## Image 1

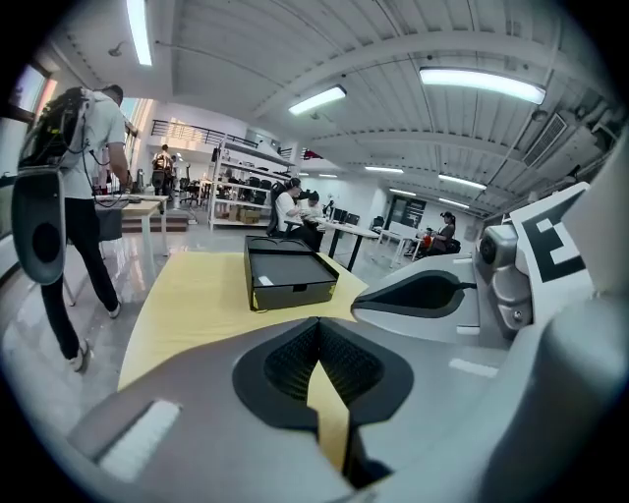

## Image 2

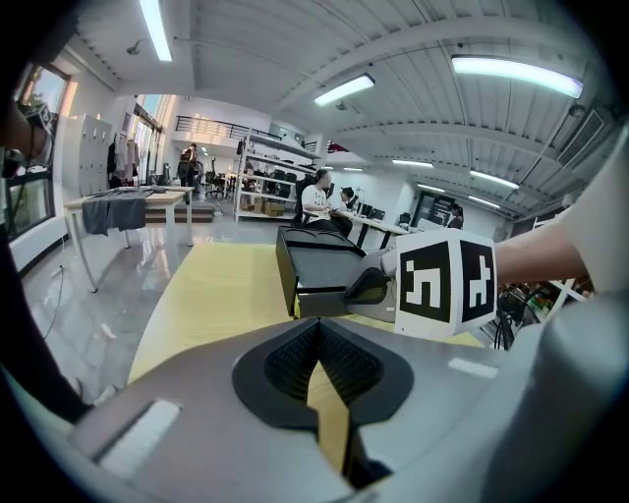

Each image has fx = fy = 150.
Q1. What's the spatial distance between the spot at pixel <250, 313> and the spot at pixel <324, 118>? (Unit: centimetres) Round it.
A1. approximately 1242 centimetres

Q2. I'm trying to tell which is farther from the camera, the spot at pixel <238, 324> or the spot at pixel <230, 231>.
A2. the spot at pixel <230, 231>

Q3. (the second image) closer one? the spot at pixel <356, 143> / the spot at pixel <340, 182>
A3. the spot at pixel <356, 143>

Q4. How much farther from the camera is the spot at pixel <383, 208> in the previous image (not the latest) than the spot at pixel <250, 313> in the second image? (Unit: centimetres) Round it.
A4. 1501 centimetres

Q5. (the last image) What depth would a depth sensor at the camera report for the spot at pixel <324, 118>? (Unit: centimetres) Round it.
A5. approximately 861 centimetres

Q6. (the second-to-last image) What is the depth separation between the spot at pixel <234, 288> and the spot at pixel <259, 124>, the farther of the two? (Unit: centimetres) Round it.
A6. approximately 723 centimetres

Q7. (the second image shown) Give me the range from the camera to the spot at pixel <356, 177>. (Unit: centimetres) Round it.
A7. approximately 1480 centimetres

